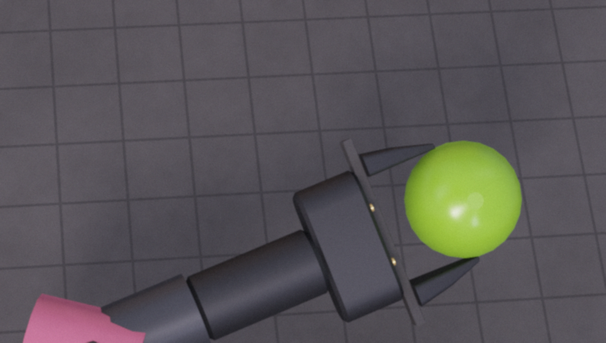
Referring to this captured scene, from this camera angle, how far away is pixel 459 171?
1.109 metres

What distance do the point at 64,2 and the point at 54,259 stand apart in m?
0.196

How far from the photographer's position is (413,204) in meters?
1.121

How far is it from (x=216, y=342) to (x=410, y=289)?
0.161 meters

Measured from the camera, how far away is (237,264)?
1113mm

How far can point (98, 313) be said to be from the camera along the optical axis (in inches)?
43.35

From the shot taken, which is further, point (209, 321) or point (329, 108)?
point (329, 108)

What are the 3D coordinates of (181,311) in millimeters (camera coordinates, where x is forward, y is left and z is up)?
(1097, 69, -79)

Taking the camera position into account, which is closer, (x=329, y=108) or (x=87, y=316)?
(x=87, y=316)

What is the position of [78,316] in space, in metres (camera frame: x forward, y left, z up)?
(1.095, 0.127, -0.082)

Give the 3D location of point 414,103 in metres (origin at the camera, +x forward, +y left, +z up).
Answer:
(1.329, -0.077, 0.047)

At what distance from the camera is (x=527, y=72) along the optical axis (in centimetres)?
134.9

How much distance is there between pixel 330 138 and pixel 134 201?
14.1 cm

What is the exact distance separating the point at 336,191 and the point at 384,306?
0.241 feet

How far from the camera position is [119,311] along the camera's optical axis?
1.101 meters

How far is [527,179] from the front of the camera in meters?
1.310

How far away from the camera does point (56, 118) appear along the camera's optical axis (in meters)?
1.297

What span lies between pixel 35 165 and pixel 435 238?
304 millimetres

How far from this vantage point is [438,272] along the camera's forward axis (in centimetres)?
113.5

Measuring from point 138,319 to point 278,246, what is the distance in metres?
0.091
